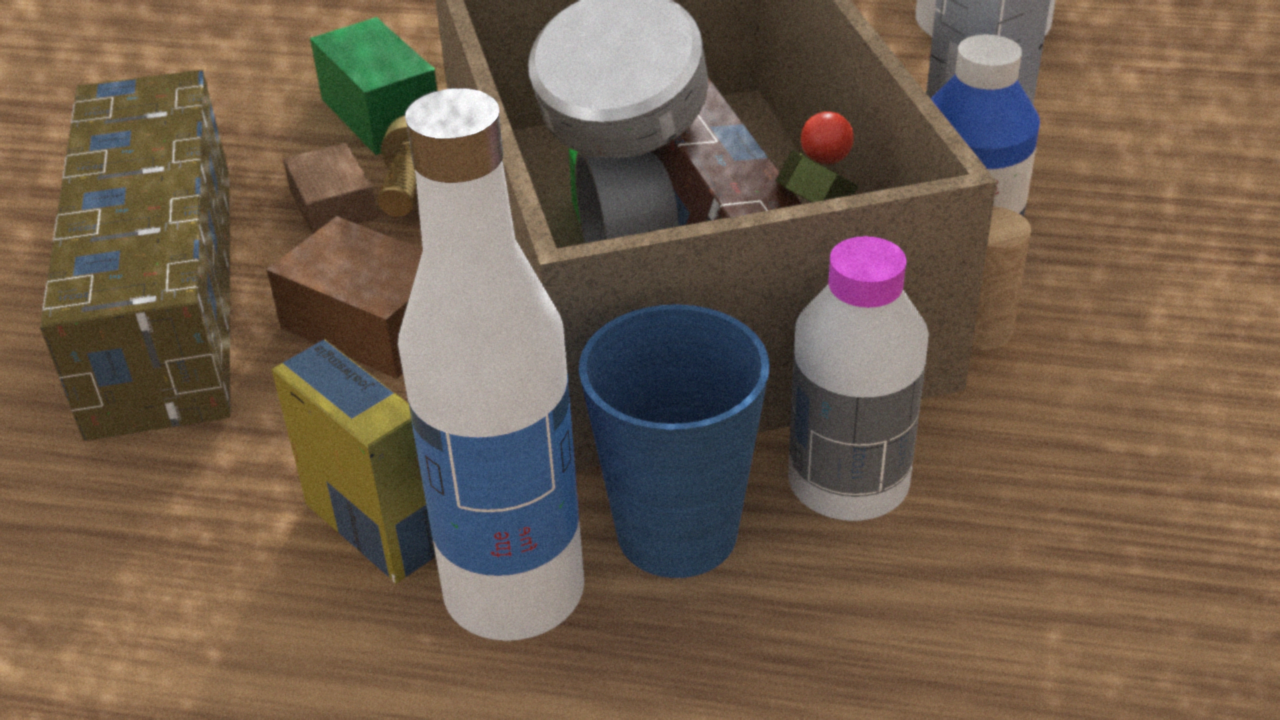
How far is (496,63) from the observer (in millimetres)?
865

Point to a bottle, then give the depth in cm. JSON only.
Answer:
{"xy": [857, 385], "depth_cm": 59.9}

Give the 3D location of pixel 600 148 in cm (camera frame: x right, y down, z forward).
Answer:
(-1.9, -10.2, 71.3)

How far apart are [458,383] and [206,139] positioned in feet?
1.140

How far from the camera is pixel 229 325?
0.763 metres

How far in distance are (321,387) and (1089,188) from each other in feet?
1.517

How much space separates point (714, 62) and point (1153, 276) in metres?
0.292

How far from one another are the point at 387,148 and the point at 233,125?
12.9 cm

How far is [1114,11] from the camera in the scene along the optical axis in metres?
0.993

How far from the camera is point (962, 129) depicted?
719 mm

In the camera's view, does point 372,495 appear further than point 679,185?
No

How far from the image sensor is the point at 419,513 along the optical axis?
0.618 m

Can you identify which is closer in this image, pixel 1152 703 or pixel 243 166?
pixel 1152 703

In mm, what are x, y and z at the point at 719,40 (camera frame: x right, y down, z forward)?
(48, -193, 894)

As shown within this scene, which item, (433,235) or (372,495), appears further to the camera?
(372,495)

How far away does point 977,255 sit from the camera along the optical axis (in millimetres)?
658

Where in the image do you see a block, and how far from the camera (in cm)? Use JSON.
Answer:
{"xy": [370, 77], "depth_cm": 86.9}

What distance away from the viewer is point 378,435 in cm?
58.1

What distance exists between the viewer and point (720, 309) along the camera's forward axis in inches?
25.17
